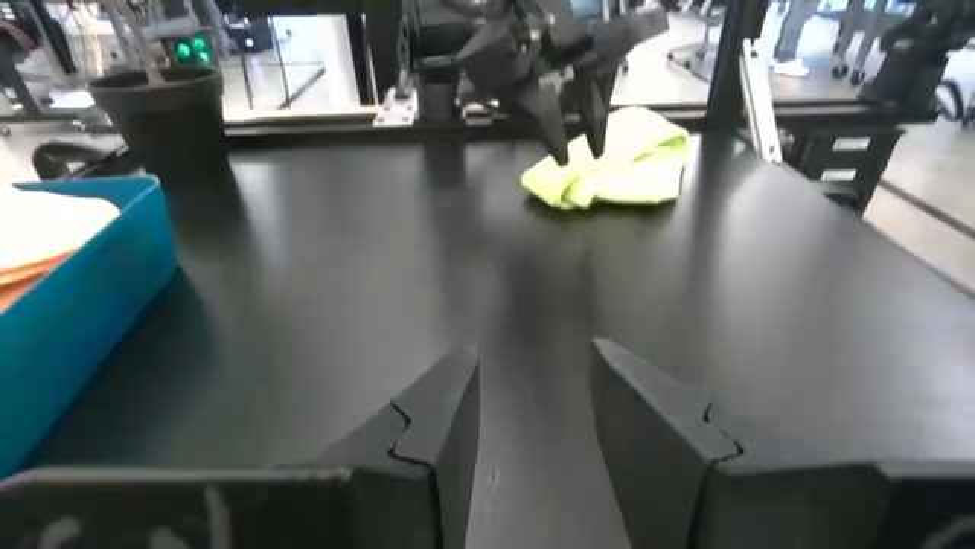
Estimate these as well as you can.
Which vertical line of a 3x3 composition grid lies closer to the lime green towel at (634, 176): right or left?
right

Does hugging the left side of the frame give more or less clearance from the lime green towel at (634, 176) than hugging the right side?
more

